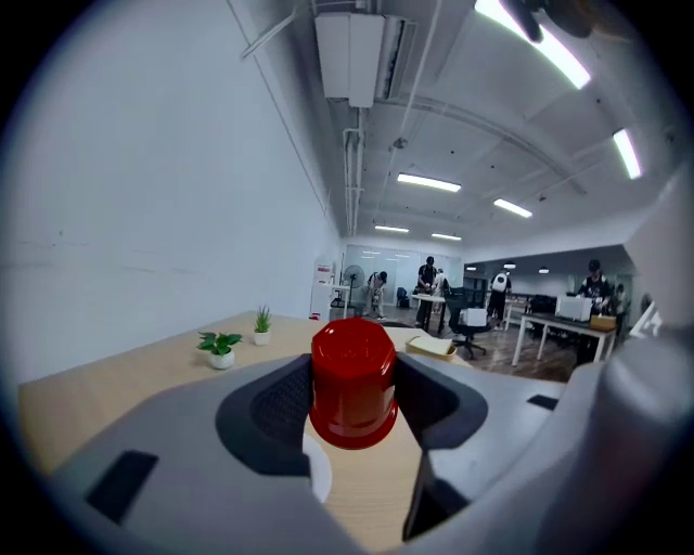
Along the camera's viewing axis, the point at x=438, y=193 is 376.4 centimeters out.
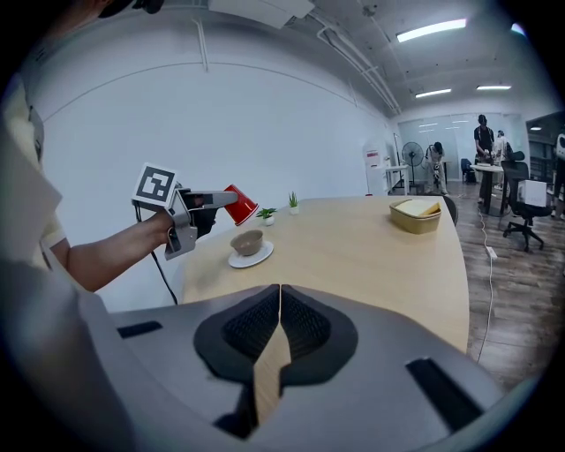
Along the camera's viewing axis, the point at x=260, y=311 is 8.1 centimeters out.
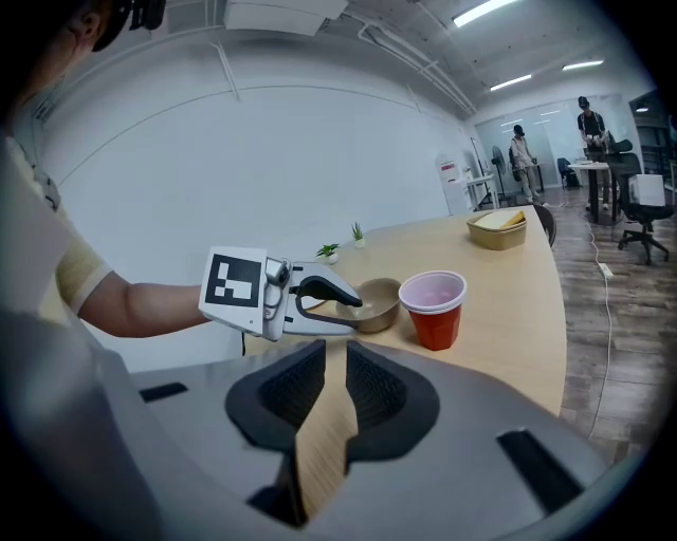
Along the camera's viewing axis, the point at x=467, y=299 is 21.4 centimeters out.
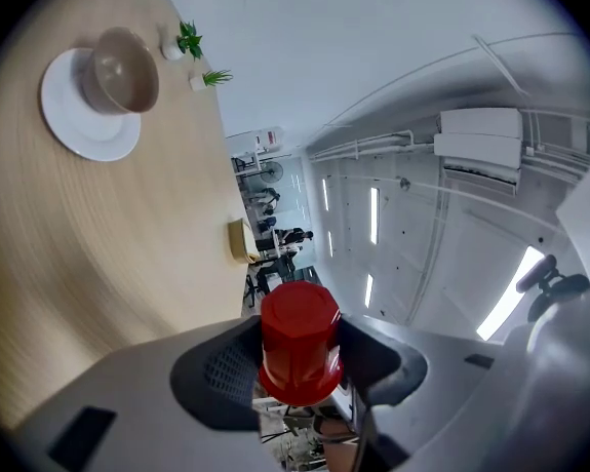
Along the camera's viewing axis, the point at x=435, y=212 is 215.0 centimeters out.
